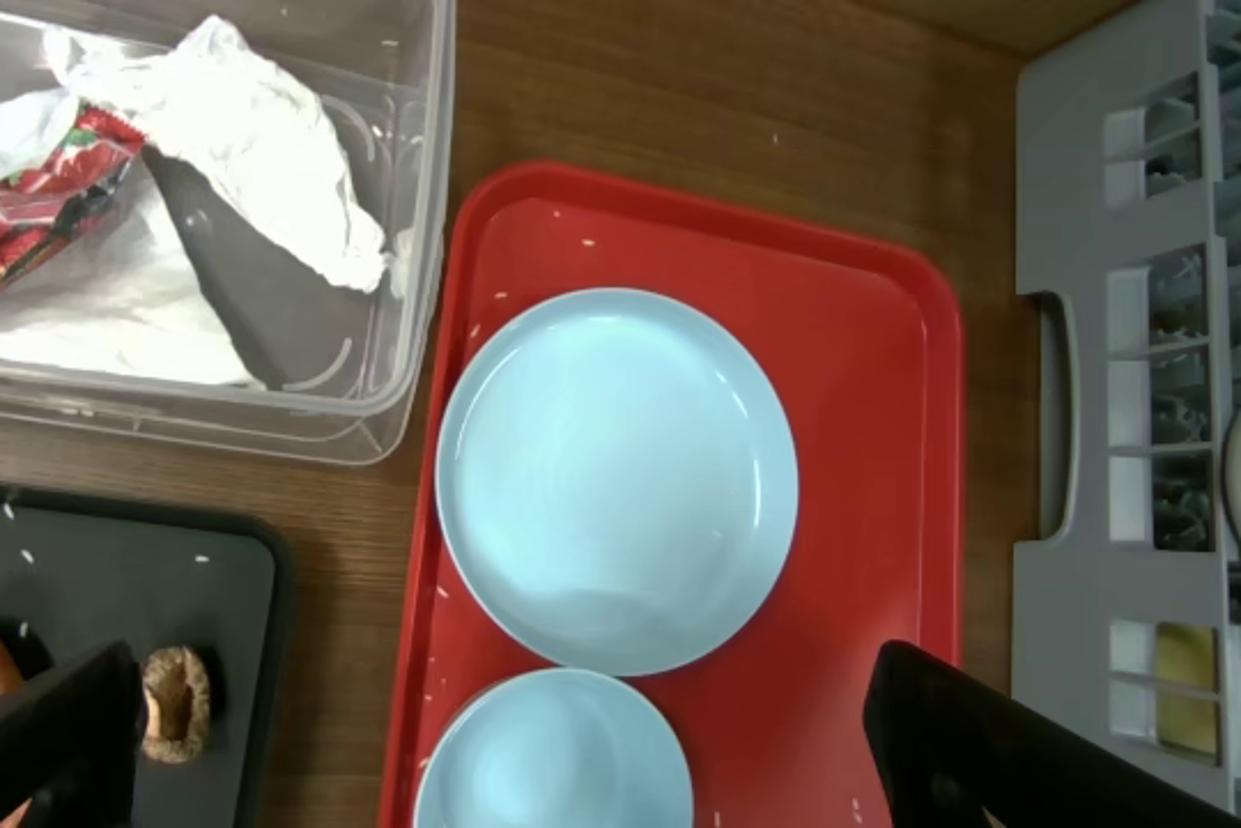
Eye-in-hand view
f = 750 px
The estimated width of the light blue plate @ x=614, y=472 is 18.2 cm.
The light blue plate @ x=614, y=472 is at a depth of 37.4 cm.
